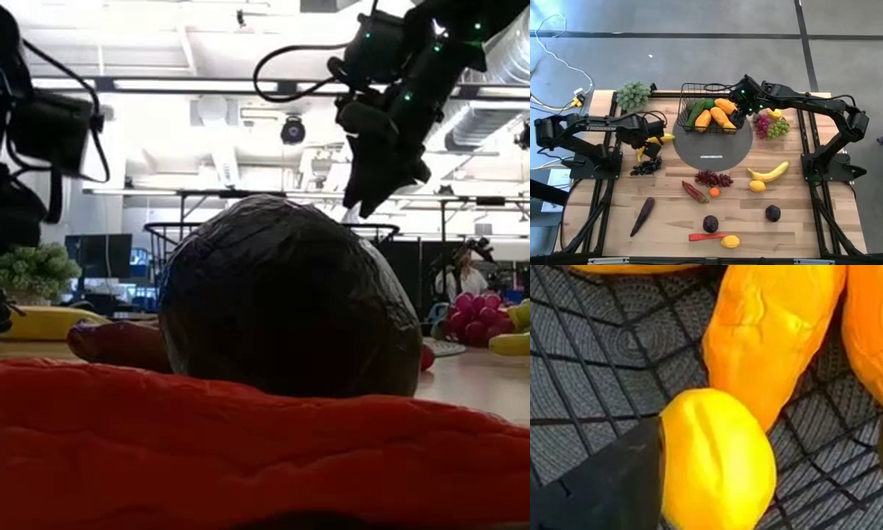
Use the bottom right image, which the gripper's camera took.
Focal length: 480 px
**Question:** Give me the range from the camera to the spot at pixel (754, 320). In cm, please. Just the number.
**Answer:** 21.5

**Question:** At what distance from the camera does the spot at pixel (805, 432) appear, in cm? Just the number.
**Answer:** 26.0

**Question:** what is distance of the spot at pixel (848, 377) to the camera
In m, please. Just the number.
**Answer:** 0.261

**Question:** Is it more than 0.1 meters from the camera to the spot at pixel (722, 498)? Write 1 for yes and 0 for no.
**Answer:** 1

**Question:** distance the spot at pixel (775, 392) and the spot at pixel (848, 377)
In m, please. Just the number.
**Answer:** 0.060

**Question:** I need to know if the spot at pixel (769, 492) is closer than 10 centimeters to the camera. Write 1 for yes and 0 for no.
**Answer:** 0

